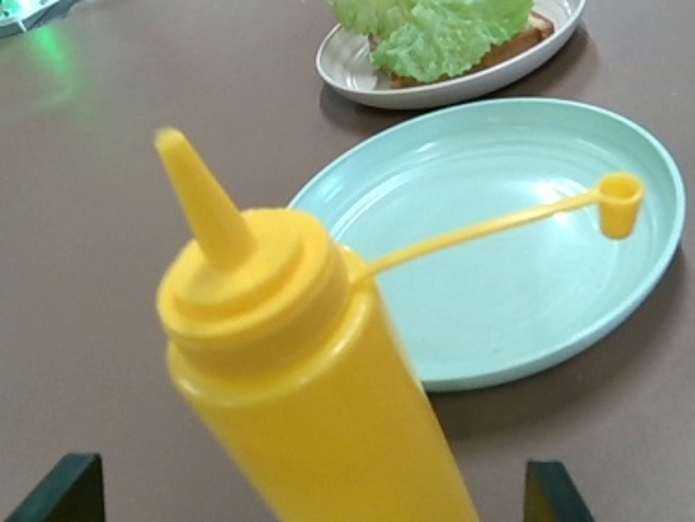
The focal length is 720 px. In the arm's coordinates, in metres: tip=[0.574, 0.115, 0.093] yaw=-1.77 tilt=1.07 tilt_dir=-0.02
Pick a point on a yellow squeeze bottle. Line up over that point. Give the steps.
Yellow squeeze bottle: at (287, 359)
Spot straight below the gripper: (321, 474)
Offset right in the image ≈ 0.009 m, ignoring height (the point only appears left of the landing spot because of the viewpoint)
Offset up in the image ≈ -0.004 m
Image right, in the arm's axes = (cos(yaw), sin(yaw)) = (cos(-1.77), sin(-1.77)) = (-0.198, -0.980)
Image up, in the arm's axes = (-sin(yaw), cos(yaw)) = (0.980, -0.198)
Move = offset right · image right + offset up · image up = 0.009 · (-0.198, -0.980) + (-0.004) · (0.980, -0.198) = (-0.006, -0.008) m
Target = tip + move = (0.574, 0.115) + (-0.006, -0.008) = (0.568, 0.107) m
Length of the move = √((-0.006)² + (-0.008)²) = 0.010 m
Lined up already (within 0.02 m)? 0.010 < 0.02, so yes
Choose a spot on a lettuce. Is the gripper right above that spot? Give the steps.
Lettuce: at (432, 28)
Spot straight below the gripper: (321, 474)
Offset right in the image ≈ 0.040 m
Offset up in the image ≈ 0.361 m
Image right, in the arm's axes = (cos(yaw), sin(yaw)) = (cos(-1.77), sin(-1.77)) = (-0.198, -0.980)
Image up, in the arm's axes = (-sin(yaw), cos(yaw)) = (0.980, -0.198)
Move = offset right · image right + offset up · image up = 0.040 · (-0.198, -0.980) + 0.361 · (0.980, -0.198) = (0.346, -0.111) m
Target = tip + move = (0.574, 0.115) + (0.346, -0.111) = (0.920, 0.004) m
Length of the move = √(0.346² + (-0.111)²) = 0.363 m
Lined up (within 0.02 m)? 0.363 ≥ 0.02, so no
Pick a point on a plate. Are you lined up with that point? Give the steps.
Plate: at (489, 311)
Spot straight below the gripper: (321, 474)
Offset right in the image ≈ 0.038 m
Offset up in the image ≈ 0.129 m
Image right, in the arm's axes = (cos(yaw), sin(yaw)) = (cos(-1.77), sin(-1.77)) = (-0.198, -0.980)
Image up, in the arm's axes = (-sin(yaw), cos(yaw)) = (0.980, -0.198)
Move = offset right · image right + offset up · image up = 0.038 · (-0.198, -0.980) + 0.129 · (0.980, -0.198) = (0.119, -0.063) m
Target = tip + move = (0.574, 0.115) + (0.119, -0.063) = (0.693, 0.052) m
Length of the move = √(0.119² + (-0.063)²) = 0.135 m
Lined up (within 0.02 m)? 0.135 ≥ 0.02, so no
